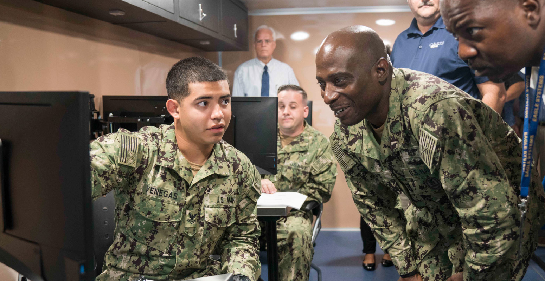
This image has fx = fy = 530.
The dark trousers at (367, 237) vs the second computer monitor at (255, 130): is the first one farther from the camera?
yep
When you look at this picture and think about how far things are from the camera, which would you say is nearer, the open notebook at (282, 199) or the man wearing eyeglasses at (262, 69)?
open notebook
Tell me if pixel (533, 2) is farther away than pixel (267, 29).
nope
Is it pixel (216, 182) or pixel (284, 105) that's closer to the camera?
pixel (216, 182)
